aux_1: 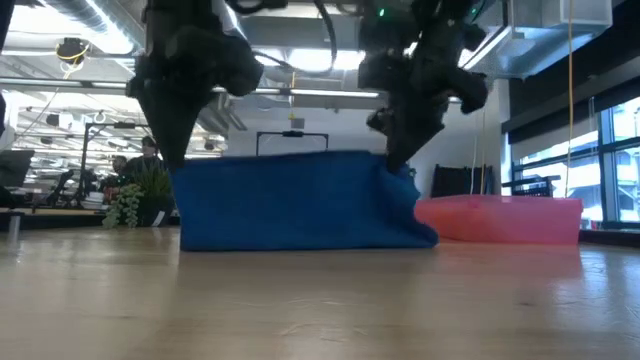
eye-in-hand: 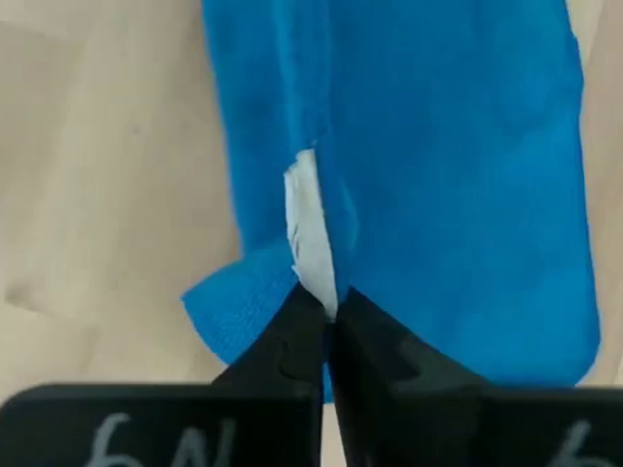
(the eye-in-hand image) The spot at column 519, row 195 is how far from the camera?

0.211m

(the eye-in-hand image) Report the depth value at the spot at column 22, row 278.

0.189m

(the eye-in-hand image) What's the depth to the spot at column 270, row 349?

0.068m

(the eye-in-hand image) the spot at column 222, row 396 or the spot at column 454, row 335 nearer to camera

the spot at column 222, row 396

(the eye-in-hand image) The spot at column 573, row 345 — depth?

0.210m

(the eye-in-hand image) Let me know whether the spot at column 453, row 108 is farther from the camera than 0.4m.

no

